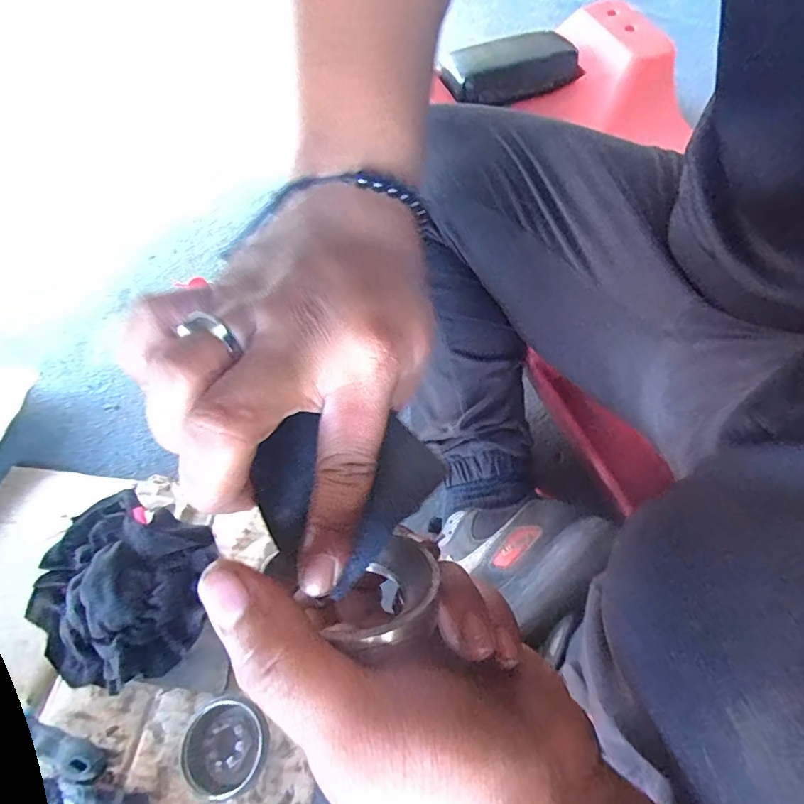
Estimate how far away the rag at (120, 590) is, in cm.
49.4
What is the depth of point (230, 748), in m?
0.41
